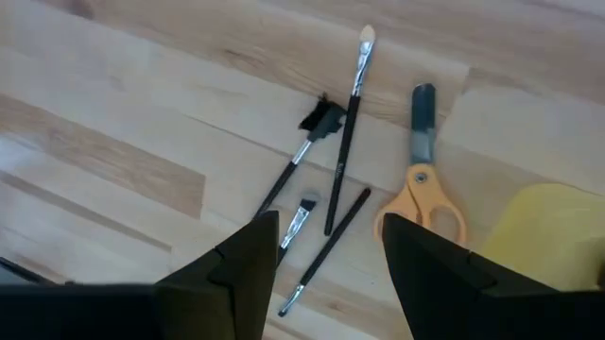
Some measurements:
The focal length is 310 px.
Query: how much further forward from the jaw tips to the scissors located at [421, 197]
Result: 8.3 centimetres.
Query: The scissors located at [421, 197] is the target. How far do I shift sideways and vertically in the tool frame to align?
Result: 6.5 centimetres right, 2.9 centimetres down.
